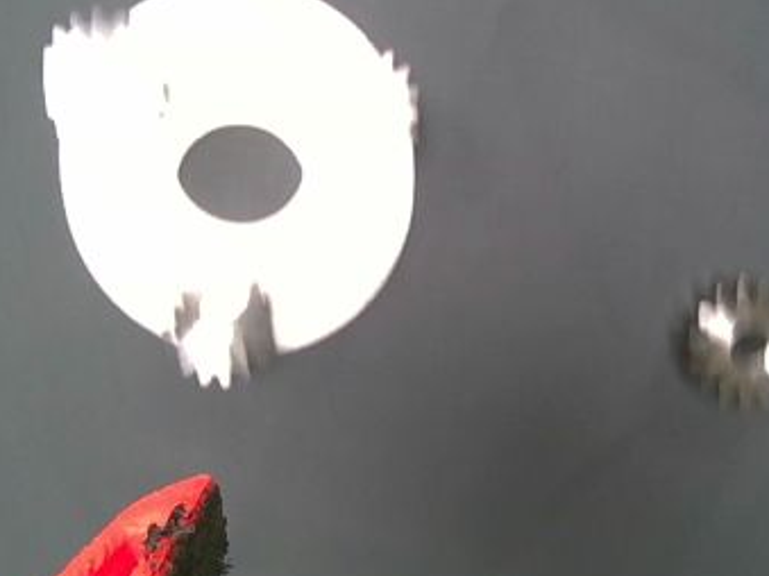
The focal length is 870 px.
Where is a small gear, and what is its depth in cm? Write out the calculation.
Position in the image: (745, 329)
Endpoints: (745, 275), (745, 407)
Apparent span = 407 − 275 = 132 px
True span ≈ 5.9 cm
Depth = focal length × true span ÷ apparent span = 870 × 5.9 ÷ 132 = 38.9 cm
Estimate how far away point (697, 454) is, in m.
0.39
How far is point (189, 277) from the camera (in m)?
0.35
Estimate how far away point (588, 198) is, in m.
0.37
